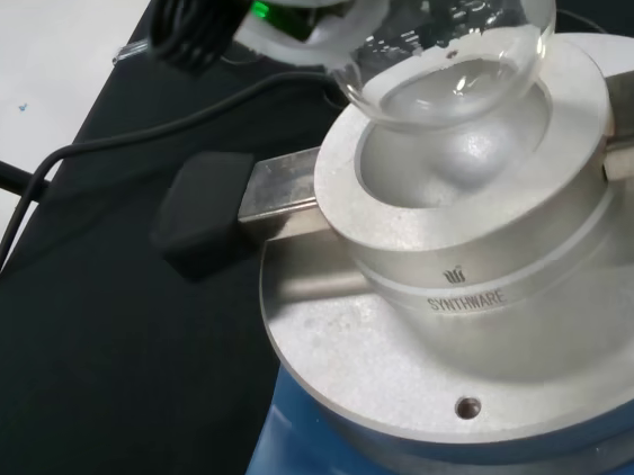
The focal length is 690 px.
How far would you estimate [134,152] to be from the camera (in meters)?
0.500

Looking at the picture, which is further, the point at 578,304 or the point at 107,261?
the point at 107,261

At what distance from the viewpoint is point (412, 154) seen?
0.634ft

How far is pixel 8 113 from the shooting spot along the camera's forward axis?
2.647 metres

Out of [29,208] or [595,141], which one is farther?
[29,208]

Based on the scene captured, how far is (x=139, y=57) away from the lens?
0.607 m

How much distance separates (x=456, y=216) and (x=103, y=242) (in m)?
0.332

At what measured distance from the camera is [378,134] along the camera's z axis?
19.3 centimetres

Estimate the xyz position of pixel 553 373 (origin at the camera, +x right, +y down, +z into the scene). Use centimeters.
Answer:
(5.2, 3.0, 15.2)

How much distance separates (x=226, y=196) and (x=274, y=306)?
0.120 ft

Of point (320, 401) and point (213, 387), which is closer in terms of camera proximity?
point (320, 401)

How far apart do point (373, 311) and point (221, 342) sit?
0.547 ft

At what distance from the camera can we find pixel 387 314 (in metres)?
0.183

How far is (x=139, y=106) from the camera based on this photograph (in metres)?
0.547

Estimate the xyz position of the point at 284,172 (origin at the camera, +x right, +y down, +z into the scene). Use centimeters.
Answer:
(-1.0, -1.9, 20.6)

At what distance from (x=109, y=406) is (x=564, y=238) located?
258 millimetres

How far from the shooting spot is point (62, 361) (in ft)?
1.260
